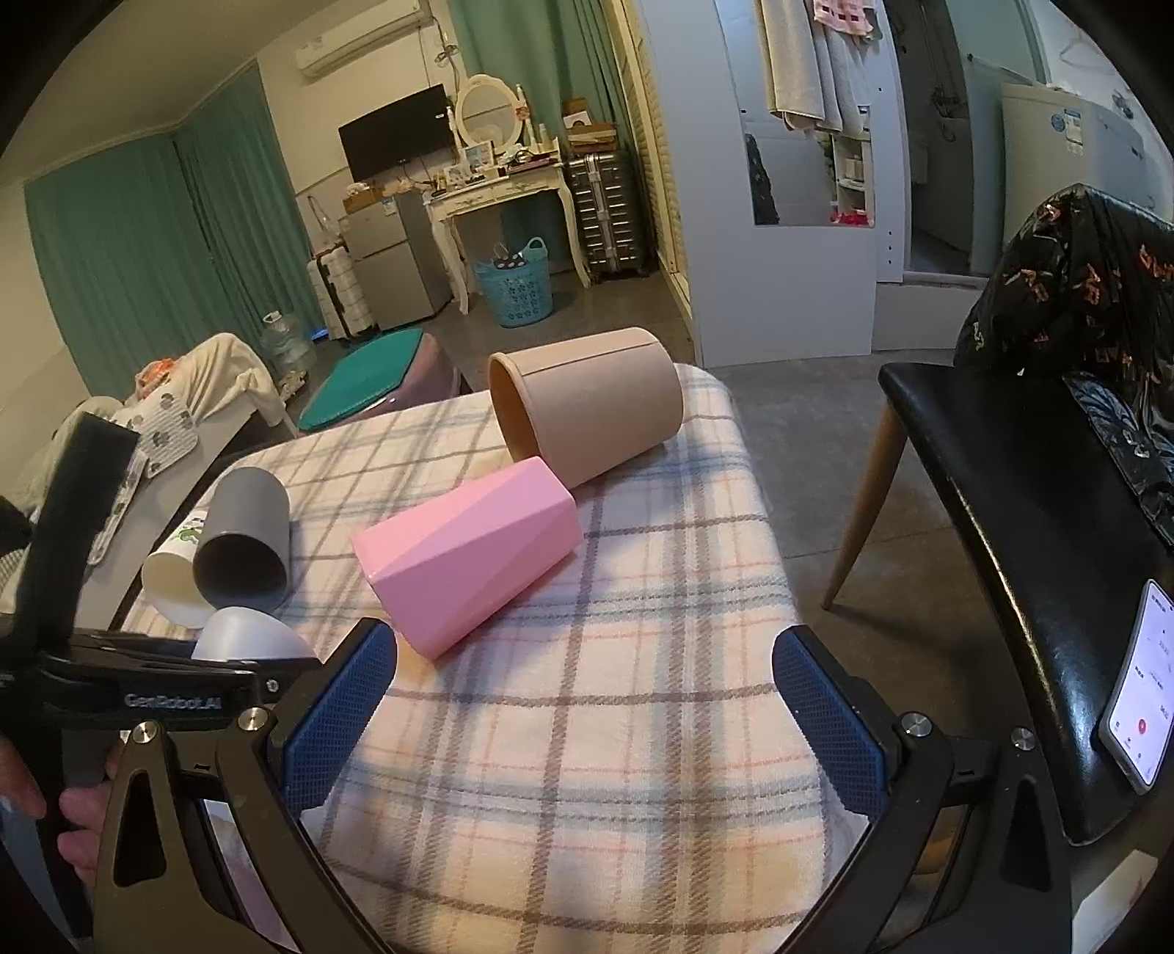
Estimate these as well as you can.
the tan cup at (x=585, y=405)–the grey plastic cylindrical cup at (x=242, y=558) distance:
11 inches
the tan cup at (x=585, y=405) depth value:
9 inches
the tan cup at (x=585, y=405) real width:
3 inches
